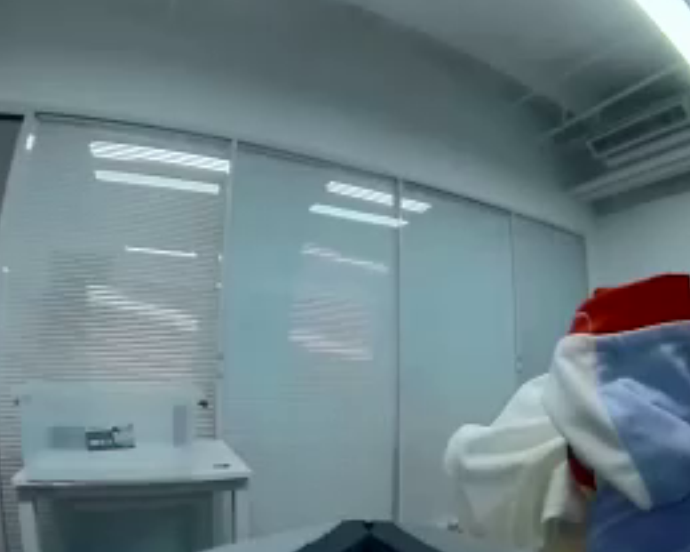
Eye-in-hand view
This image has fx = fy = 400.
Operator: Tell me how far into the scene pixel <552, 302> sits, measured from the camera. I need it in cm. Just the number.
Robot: 303.3
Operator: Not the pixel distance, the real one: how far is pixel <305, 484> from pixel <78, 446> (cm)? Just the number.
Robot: 122.6
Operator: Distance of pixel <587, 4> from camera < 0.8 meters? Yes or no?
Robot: no
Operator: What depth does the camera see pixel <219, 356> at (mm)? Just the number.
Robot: 1875
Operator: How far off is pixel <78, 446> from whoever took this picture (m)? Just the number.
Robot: 1.010
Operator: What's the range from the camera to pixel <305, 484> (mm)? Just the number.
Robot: 1911
